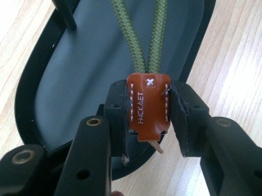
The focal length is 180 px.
Operator: Pixel (128, 68) farther than pixel (56, 158) by, in centimetres? Answer in a sentence.
Robot: The depth offset of pixel (128, 68) relative to pixel (56, 158) is 14.3 cm.
Operator: Pixel (27, 133) farther than pixel (157, 68) by, in centimetres? Answer in a sentence.
Robot: The depth offset of pixel (27, 133) relative to pixel (157, 68) is 7.0 cm.
Operator: Pixel (182, 45) farther than the brown leather tag at (147, 107) by, in centimetres? Answer in a sentence.
Robot: The depth offset of pixel (182, 45) relative to the brown leather tag at (147, 107) is 11.4 cm.
Operator: Pixel (243, 90) farther than pixel (135, 117) by, in centimetres? Answer in a sentence.
Robot: The depth offset of pixel (243, 90) relative to pixel (135, 117) is 11.3 cm.
